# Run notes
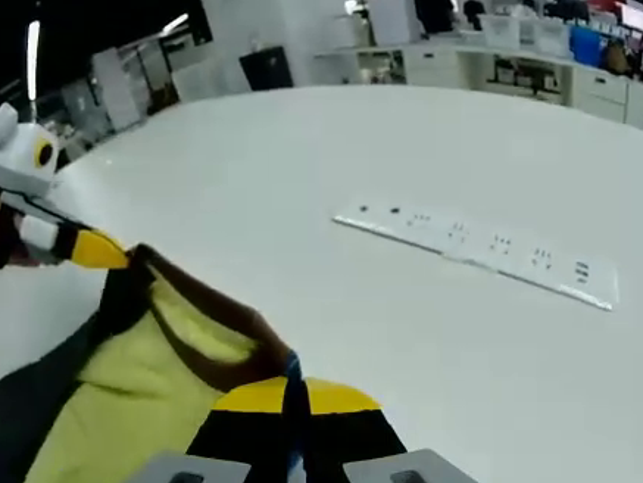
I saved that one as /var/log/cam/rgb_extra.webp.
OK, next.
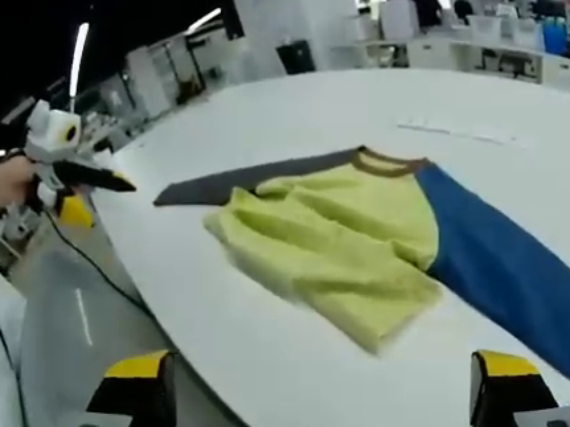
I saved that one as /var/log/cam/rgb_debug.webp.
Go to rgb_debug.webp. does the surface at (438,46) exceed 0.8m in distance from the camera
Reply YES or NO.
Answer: YES
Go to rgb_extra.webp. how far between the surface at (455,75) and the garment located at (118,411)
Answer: ~2.219m
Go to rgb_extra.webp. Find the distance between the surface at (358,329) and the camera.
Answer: ~0.216m
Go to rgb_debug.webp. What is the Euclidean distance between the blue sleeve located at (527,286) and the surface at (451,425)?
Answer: ~0.156m
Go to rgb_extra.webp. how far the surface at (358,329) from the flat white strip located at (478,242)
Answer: ~0.137m
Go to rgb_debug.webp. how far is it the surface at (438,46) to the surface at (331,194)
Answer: ~2.220m
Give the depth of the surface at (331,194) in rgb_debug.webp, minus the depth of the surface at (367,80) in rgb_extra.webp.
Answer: -2.523m
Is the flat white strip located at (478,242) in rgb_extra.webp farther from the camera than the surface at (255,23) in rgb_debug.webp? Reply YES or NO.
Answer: NO
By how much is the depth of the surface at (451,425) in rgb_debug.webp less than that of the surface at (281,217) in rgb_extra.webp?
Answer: 0.215m
